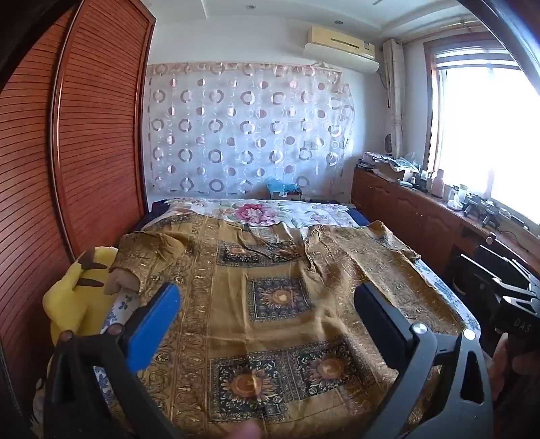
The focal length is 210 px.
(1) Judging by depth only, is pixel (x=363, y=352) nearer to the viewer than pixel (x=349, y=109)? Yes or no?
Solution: yes
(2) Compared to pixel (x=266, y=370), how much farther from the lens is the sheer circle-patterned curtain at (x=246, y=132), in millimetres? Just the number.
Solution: 1765
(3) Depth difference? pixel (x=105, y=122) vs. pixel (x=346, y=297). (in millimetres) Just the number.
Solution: 335
